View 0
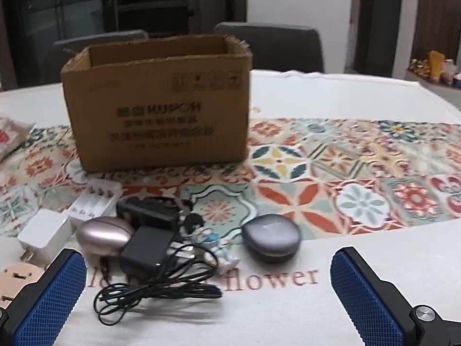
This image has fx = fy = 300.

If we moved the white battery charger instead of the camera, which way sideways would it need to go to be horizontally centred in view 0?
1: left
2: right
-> 2: right
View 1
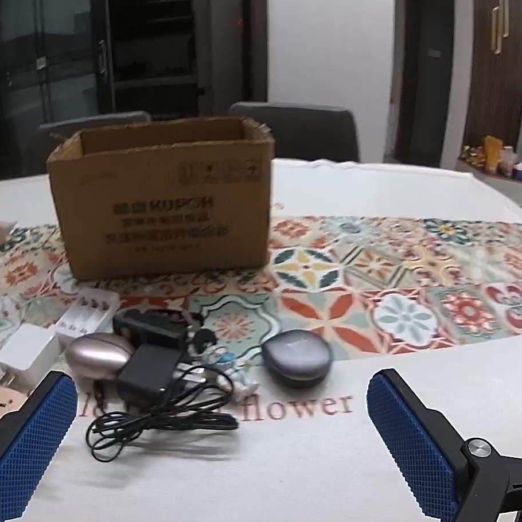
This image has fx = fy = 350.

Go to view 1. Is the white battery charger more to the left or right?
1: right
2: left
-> 2: left
